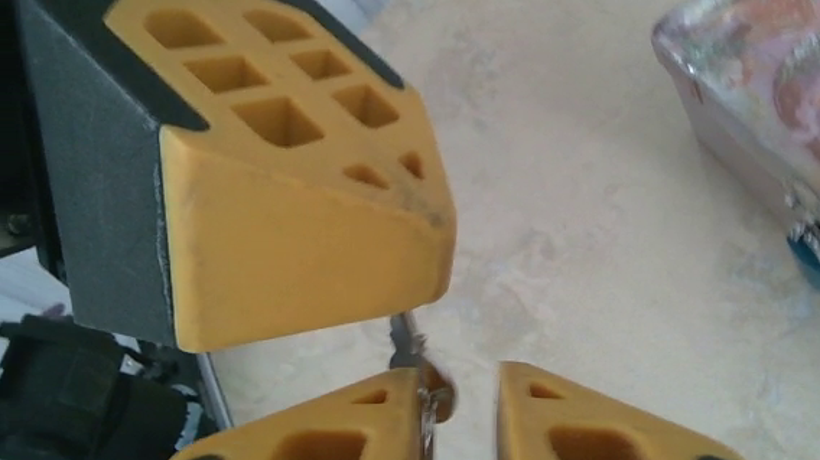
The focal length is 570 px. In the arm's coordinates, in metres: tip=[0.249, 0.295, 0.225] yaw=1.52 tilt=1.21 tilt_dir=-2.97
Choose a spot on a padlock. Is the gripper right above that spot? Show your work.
Padlock: at (816, 254)
Where the gripper would land: below the image
Error right in the image ≈ 0.073 m
Error up in the image ≈ 0.094 m
Image right, in the arm's axes = (cos(yaw), sin(yaw)) = (cos(1.52), sin(1.52)) = (0.051, 0.999)
Image up, in the arm's axes = (-sin(yaw), cos(yaw)) = (-0.999, 0.051)
Move = error right × image right + error up × image up = 0.073 × (0.051, 0.999) + 0.094 × (-0.999, 0.051) = (-0.090, 0.078) m
Target = tip + move = (0.249, 0.295) + (-0.090, 0.078) = (0.159, 0.373) m
Length of the move = √((-0.090)² + 0.078²) = 0.119 m
Lined up (within 0.02 m)? 0.119 ≥ 0.02, so no
